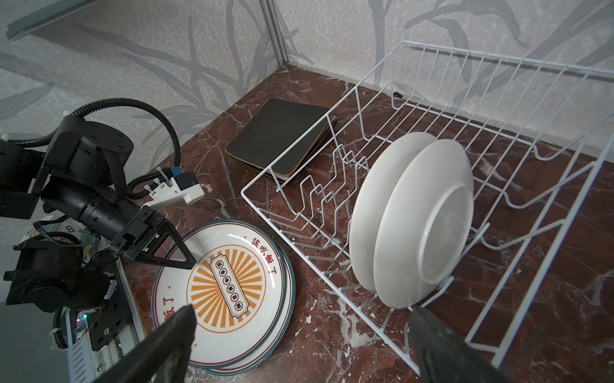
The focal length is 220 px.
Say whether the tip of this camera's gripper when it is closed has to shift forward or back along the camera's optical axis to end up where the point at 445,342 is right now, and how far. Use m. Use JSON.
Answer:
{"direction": "back", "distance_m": 0.024}

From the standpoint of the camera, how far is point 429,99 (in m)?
0.518

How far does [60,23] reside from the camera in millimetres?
447

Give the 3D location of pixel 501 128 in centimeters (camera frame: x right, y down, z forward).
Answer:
(39.2, -11.8, 41.6)

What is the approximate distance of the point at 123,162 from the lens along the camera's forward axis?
0.289 meters

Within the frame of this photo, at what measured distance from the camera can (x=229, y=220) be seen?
399 mm

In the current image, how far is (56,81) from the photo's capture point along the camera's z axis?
0.479 metres

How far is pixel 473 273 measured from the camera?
0.309m

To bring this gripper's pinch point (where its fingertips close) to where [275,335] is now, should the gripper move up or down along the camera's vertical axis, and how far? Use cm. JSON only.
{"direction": "down", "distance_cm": 14.0}

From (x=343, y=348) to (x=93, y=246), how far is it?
0.602 meters

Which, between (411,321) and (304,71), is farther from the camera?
(304,71)

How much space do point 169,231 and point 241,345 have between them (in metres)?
0.192

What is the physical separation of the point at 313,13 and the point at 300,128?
0.353 meters

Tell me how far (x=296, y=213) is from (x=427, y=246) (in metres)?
0.252

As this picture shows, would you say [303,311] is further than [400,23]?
No

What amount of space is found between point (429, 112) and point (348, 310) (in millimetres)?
433

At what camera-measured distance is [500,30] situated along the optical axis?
36.8cm

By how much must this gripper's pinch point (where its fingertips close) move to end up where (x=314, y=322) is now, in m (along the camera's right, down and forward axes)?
(0.024, 0.132, 0.232)

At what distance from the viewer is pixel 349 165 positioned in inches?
18.22

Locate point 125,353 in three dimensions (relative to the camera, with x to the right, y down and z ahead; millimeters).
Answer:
(-296, 255, 367)

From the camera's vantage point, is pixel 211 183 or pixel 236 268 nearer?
pixel 236 268

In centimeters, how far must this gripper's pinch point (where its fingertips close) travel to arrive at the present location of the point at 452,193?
21.2

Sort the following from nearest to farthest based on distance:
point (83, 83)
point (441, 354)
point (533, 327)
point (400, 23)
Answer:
point (441, 354)
point (533, 327)
point (400, 23)
point (83, 83)

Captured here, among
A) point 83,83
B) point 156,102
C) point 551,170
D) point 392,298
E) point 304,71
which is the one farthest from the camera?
point 304,71

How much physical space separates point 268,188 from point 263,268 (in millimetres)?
174

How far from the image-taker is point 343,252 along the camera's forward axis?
370 mm

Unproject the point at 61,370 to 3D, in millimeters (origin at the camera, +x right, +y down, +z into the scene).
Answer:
(-416, 292, 377)
